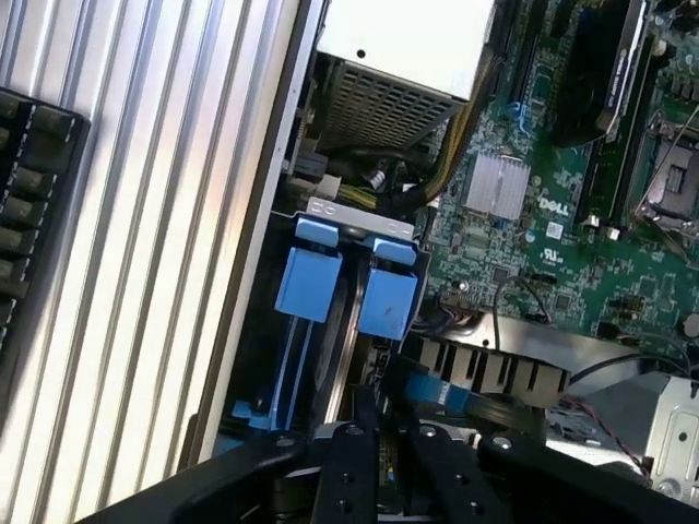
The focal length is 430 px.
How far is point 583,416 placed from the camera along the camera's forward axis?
0.32 meters

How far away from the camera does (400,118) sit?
0.20 meters

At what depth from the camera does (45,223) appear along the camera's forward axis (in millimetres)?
281

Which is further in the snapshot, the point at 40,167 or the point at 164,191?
the point at 164,191

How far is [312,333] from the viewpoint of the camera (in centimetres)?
21.1

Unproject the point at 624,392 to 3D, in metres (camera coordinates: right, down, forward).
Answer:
(0.190, 0.087, 0.294)

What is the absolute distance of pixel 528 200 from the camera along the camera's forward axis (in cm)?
33.4

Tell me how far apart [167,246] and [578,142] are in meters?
0.30

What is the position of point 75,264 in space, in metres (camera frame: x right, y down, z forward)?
(-0.195, -0.002, 0.304)

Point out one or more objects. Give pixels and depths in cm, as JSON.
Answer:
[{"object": "disk", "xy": [387, 305], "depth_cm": 17.6}]

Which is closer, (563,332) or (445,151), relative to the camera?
(445,151)

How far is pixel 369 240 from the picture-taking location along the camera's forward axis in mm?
180

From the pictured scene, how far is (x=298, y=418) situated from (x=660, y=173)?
346 mm

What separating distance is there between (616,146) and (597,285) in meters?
0.11

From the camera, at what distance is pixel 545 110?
0.33m

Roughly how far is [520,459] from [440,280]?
238mm

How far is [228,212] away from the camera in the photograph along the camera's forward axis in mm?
323
